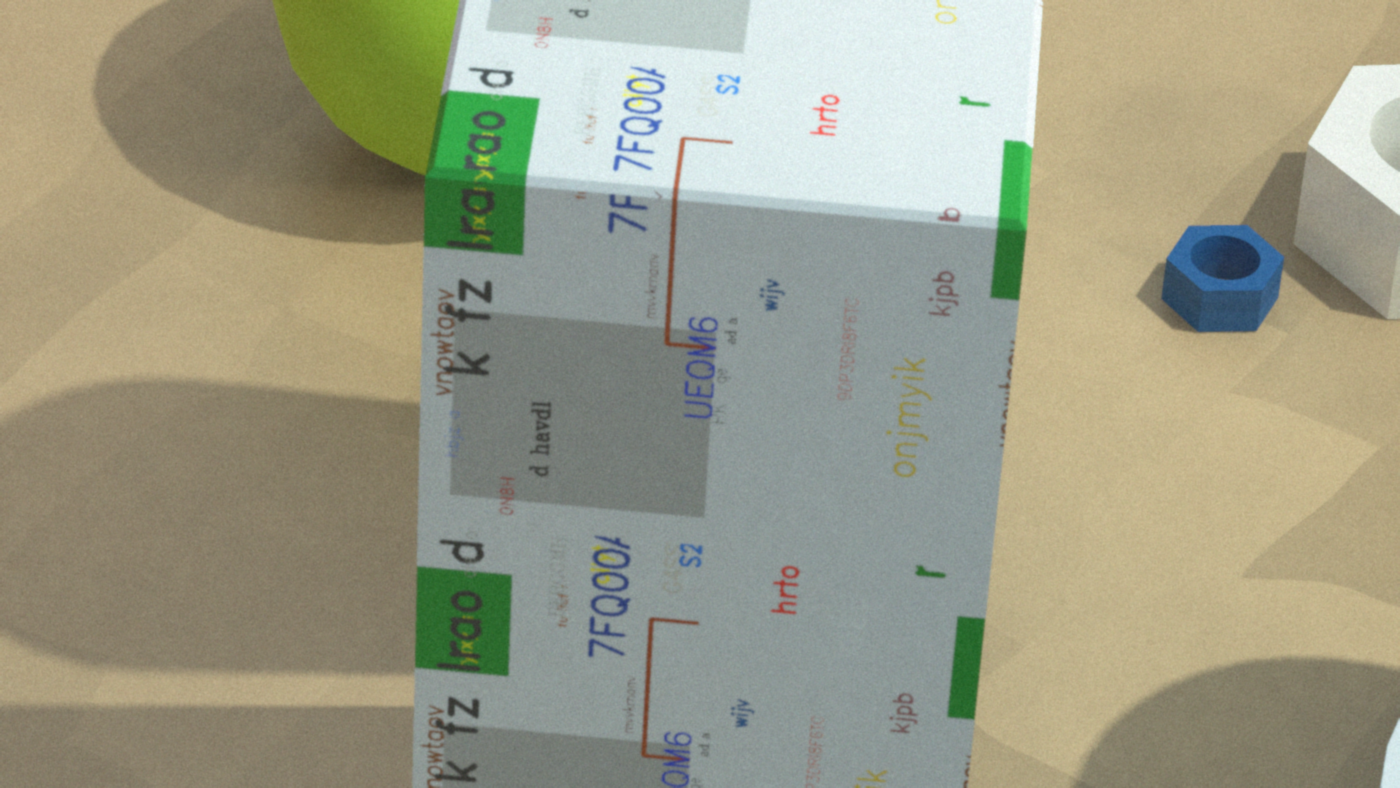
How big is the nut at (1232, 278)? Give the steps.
Actual size: about 1.8 cm
Edges: (1164, 278), (1280, 278)
Size in the image = 1280 - 1164 = 116 px
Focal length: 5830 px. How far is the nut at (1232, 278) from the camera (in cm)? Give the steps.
Distance = focal length * actual size / size in the image = 5830 * 1.8 / 116 = 90.5 cm
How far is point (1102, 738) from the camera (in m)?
0.83
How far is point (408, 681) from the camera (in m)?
0.83
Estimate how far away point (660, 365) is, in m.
0.59
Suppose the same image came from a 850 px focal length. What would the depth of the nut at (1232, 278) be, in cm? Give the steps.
Distance = focal length * actual size / size in the image = 850 * 1.8 / 116 = 13.2 cm
